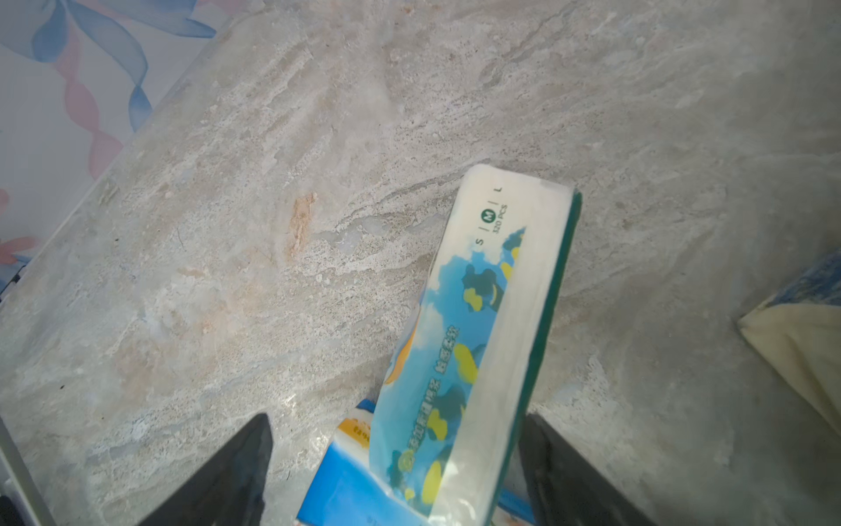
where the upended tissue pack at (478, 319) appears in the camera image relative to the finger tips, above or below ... above
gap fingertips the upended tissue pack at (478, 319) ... 0.055 meters
